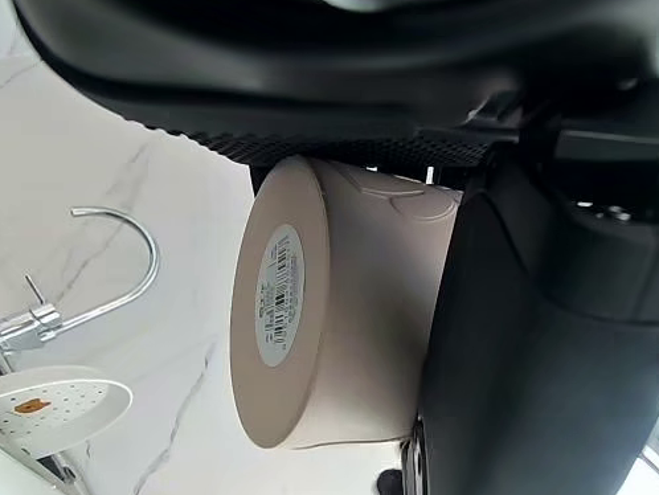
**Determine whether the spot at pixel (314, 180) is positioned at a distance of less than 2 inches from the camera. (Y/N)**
N

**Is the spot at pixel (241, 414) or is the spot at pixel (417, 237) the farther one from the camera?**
spot at pixel (241, 414)

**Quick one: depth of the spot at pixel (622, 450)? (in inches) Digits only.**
2.3

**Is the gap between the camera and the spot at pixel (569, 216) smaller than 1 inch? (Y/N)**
N

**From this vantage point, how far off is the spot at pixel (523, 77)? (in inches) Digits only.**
1.9

